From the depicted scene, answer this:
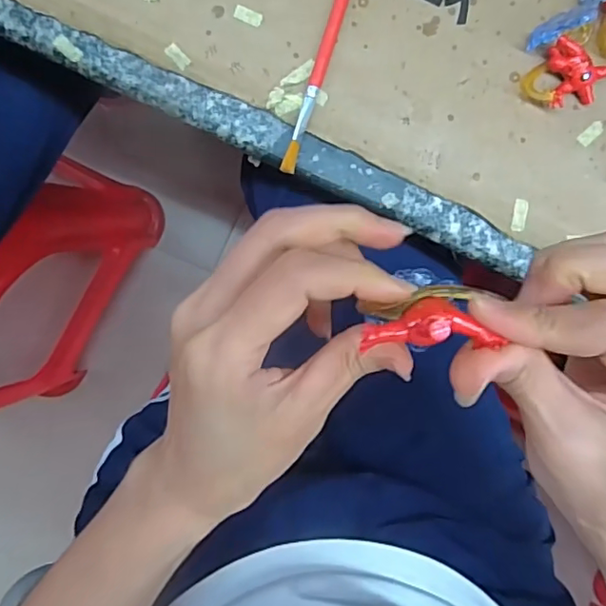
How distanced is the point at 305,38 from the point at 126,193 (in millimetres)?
725

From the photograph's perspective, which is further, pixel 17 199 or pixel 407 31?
pixel 17 199

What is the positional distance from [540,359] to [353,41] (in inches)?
8.14

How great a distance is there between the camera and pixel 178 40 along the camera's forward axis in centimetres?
29.8

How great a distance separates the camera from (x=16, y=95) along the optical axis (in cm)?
42.6

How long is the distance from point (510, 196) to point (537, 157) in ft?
0.092

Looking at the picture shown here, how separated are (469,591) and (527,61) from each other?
333 mm

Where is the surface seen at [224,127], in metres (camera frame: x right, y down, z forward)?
(-0.045, -0.103, 0.310)

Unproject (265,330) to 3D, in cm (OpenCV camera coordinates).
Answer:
(-1.2, 0.8, 18.4)

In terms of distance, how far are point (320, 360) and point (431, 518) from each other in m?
0.238

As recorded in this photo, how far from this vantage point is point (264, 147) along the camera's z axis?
313 millimetres

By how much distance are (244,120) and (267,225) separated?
144mm

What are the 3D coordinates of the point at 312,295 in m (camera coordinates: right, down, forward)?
(0.003, -0.003, 0.183)

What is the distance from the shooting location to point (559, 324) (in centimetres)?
17.8

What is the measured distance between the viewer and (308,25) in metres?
0.298

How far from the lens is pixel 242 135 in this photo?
31.1cm

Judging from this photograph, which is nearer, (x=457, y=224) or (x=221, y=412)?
(x=221, y=412)

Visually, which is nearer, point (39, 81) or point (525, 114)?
point (525, 114)

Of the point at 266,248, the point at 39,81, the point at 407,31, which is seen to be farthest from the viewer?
the point at 39,81

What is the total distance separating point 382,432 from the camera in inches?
17.10

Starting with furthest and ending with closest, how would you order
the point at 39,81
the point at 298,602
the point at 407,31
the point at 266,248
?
the point at 39,81
the point at 298,602
the point at 407,31
the point at 266,248

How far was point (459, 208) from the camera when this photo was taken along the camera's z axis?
12.60 inches

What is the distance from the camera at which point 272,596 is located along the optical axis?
0.352m
